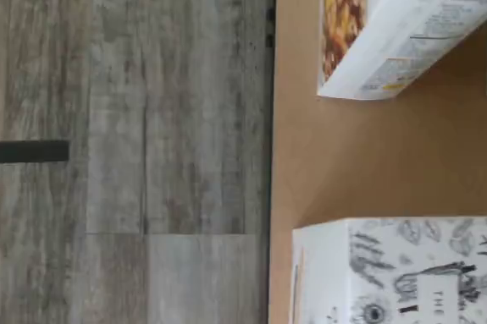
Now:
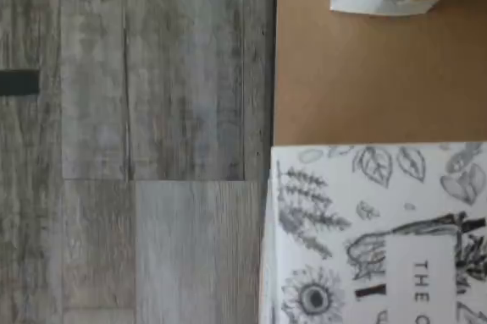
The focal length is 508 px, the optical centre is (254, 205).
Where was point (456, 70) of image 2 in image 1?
[421, 143]
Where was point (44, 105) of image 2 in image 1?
[73, 170]
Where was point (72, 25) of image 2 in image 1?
[99, 103]
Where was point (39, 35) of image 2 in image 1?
[70, 112]
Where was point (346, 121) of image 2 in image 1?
[332, 184]
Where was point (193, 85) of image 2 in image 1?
[201, 153]
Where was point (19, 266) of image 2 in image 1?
[44, 311]
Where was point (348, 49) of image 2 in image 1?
[332, 126]
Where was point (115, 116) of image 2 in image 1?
[134, 179]
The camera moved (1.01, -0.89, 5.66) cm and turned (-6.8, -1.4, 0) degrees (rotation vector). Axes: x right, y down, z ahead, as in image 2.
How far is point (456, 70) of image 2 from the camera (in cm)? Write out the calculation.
Match in image 1: (421, 143)
Lens distortion: small
With the camera's turn undone = (421, 143) rotated by (6.8, 1.4, 0) degrees = (439, 80)
Disparity in x = 439 - 456 = -17 px
Pixels from centre = 439 - 254 = 185 px
Depth = (focal length × move right - pixels from centre × move ahead) / disparity = (508 × 1.01 - 185 × 5.66) / (-17) = (513.08 - 1047.1) / (-17) = -534.02 / (-17) = 31.4 cm
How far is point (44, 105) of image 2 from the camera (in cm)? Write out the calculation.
Match in image 1: (73, 170)
Lens distortion: small
With the camera's turn undone = (73, 170) rotated by (6.8, 1.4, 0) degrees = (84, 109)
Disparity in x = 84 - 44 = 40 px
Pixels from centre = 84 - 254 = -170 px
Depth = (focal length × move right - pixels from centre × move ahead) / disparity = (508 × 1.01 - (-170) × 5.66) / 40 = (513.08 - (-962.2)) / 40 = 1475.28 / 40 = 36.9 cm
